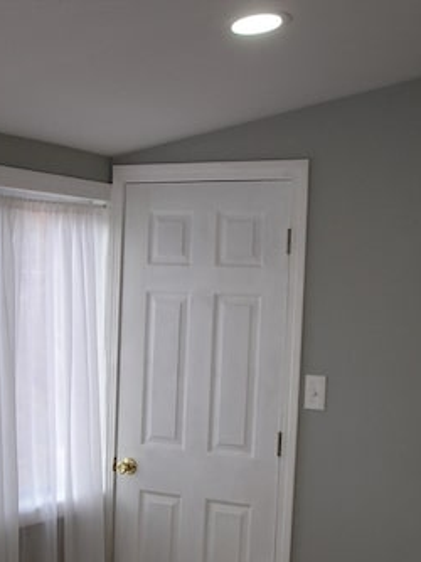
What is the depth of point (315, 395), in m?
3.588
